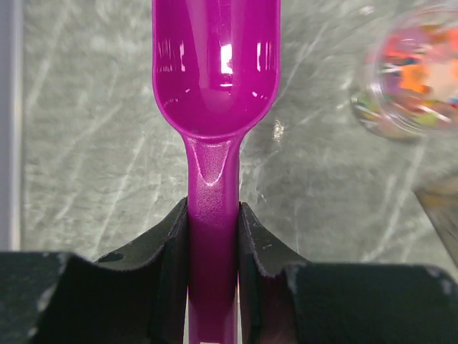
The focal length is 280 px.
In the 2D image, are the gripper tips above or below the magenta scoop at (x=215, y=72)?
below
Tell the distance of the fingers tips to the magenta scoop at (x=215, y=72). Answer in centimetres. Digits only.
6.8
